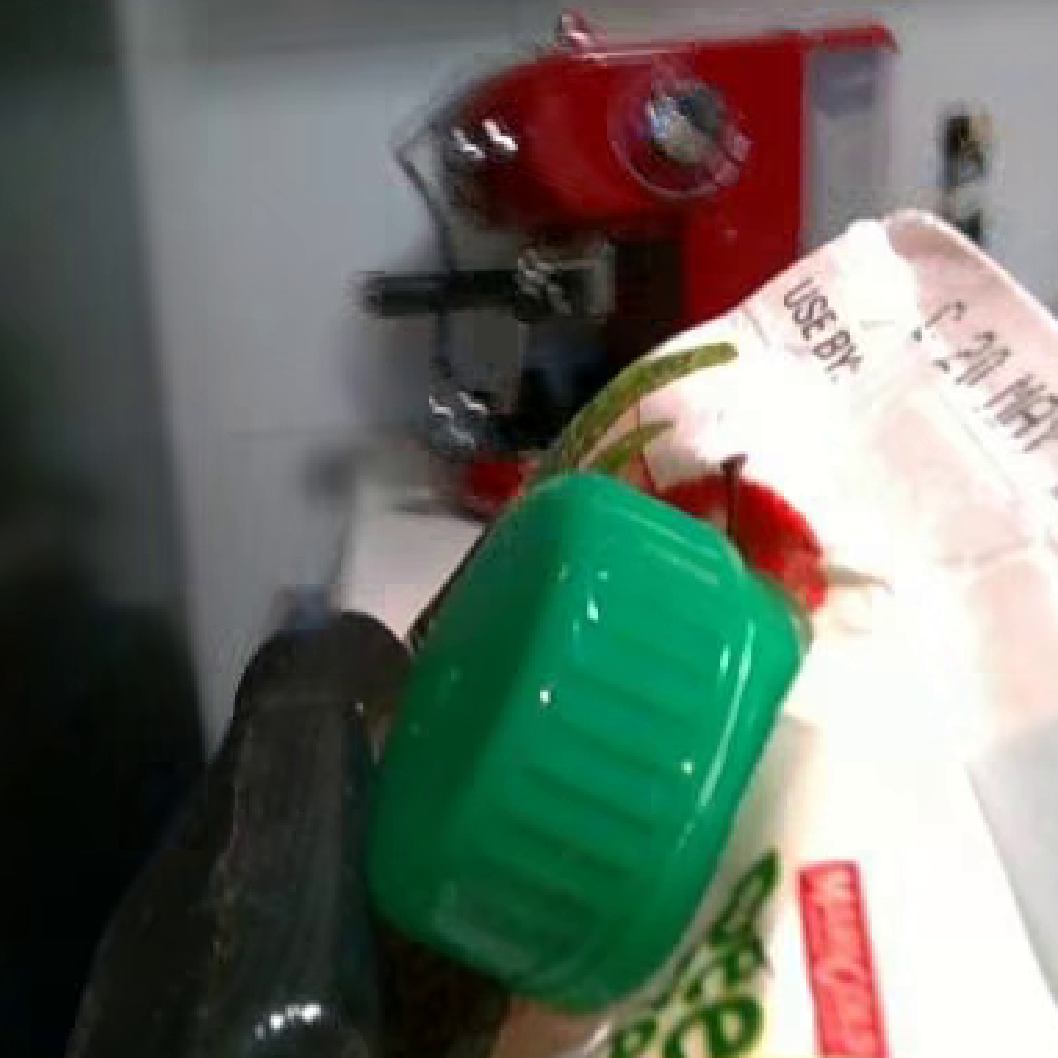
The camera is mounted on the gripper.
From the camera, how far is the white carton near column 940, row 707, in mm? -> 65 mm
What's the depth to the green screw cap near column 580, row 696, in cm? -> 6.1 cm
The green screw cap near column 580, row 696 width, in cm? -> 2.1 cm
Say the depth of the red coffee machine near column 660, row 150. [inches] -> 24.4 in
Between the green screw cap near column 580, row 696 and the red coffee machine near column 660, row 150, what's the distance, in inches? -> 24.2 in
